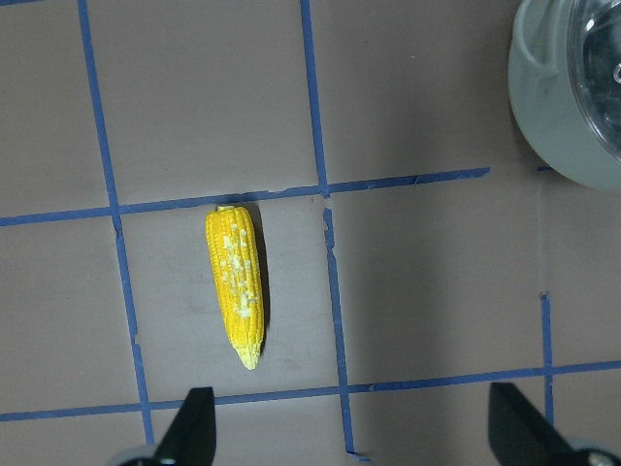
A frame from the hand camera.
Operator: the depth at the spot at (52, 149)? [cm] Round it. Reply in plain English.
Robot: Depth: 50 cm.
Operator: What is the distance between the camera and the spot at (48, 67)? [cm] Round it. Reply in plain English.
Robot: Maybe 49 cm.
Operator: Under 110 cm from the camera, the spot at (253, 25)?
Robot: yes
Operator: The spot at (392, 413) — depth? [cm] Round it. Reply in plain English.
Robot: Close to 54 cm.
Operator: Which one is more in the foreground, the spot at (593, 120) or the spot at (371, 252)? Reply in plain English.
Robot: The spot at (593, 120) is closer to the camera.
Operator: Distance from camera to the spot at (252, 376): does it exceed 40 cm?
Robot: yes
Operator: how far is it the spot at (252, 376) to the spot at (52, 149)
[cm] Round it. Reply in plain English.
Robot: Just about 34 cm.
Operator: How much is the distance from the spot at (48, 67) to the spot at (392, 413)? [cm] Round it. Reply in plain English.
Robot: 55 cm or so.
